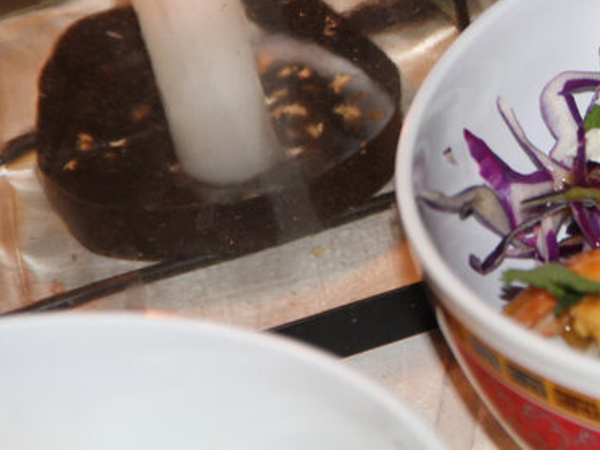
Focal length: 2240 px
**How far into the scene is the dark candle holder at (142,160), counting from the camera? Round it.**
47 cm

